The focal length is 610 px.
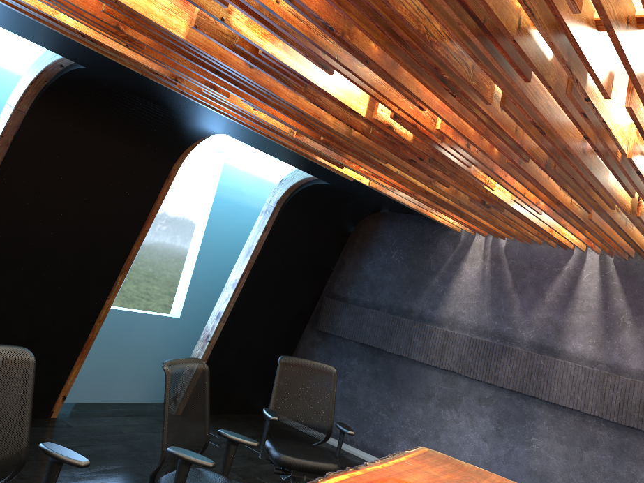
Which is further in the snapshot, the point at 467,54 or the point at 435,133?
the point at 435,133

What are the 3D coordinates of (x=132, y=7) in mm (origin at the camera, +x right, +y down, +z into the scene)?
(-895, -1093, 2752)

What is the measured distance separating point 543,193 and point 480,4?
272 centimetres

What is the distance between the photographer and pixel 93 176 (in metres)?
5.57

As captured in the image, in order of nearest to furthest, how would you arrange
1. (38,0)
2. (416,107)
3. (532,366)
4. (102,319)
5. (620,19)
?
(620,19)
(38,0)
(416,107)
(102,319)
(532,366)

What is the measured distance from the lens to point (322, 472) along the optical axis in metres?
5.09

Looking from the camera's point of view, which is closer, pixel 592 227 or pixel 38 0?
pixel 38 0

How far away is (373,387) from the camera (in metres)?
8.09

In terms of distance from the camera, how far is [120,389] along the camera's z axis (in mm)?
7609

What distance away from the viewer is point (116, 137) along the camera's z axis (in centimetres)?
553

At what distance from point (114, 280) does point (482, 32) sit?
4929 mm

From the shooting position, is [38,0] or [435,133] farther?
[435,133]

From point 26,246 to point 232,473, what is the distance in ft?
9.35

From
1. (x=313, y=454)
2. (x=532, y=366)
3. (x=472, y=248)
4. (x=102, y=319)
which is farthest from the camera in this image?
(x=472, y=248)

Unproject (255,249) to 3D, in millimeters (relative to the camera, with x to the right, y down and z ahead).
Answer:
(-810, 89, 7515)

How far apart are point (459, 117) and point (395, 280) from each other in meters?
4.92

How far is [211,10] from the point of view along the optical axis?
8.52ft

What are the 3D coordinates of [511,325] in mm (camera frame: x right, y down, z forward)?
(2165, 941, 7205)

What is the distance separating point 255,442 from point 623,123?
298 centimetres

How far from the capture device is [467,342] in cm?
746

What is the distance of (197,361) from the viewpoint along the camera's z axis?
429cm

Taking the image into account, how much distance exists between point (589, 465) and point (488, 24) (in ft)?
18.7

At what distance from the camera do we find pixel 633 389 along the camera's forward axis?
637 centimetres
